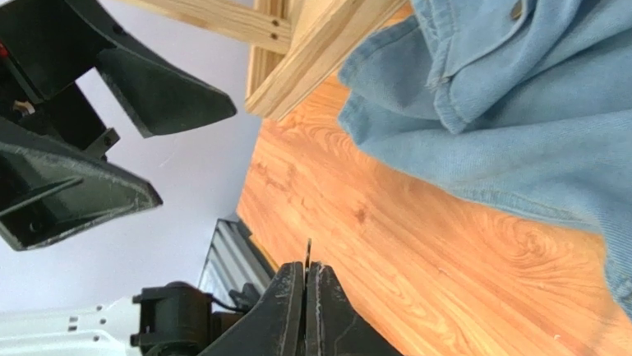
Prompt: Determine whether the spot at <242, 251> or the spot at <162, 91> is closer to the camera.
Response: The spot at <162, 91>.

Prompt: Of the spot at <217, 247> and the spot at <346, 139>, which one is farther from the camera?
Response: The spot at <217, 247>.

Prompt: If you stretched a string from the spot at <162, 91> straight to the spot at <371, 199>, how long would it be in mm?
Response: 247 mm.

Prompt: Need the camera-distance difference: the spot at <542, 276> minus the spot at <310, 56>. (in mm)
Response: -286 mm.

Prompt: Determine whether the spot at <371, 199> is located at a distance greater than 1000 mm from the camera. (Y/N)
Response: N.

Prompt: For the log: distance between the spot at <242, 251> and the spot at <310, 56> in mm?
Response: 303 mm.

